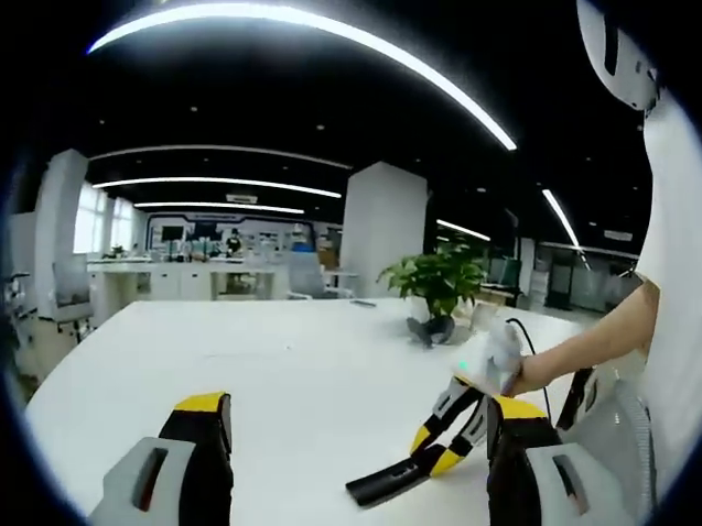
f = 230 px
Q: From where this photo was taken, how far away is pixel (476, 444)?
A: approx. 0.18 meters
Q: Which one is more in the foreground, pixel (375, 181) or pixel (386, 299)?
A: pixel (386, 299)
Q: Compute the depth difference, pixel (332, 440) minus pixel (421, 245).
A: approx. -2.79 meters
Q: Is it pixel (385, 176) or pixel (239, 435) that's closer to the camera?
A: pixel (239, 435)
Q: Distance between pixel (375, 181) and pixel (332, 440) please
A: approx. 2.91 meters
